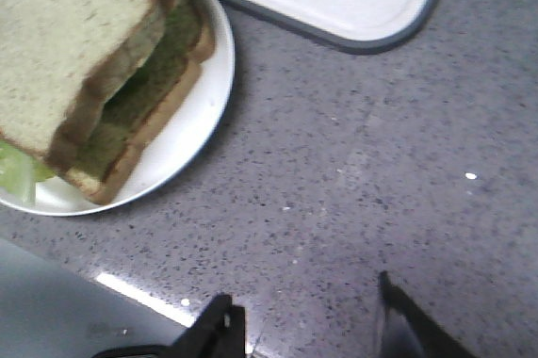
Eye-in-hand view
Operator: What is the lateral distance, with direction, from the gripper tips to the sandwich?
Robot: left: 0.103 m
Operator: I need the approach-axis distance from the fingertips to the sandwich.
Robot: 0.143 m
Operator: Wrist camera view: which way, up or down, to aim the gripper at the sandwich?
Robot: up
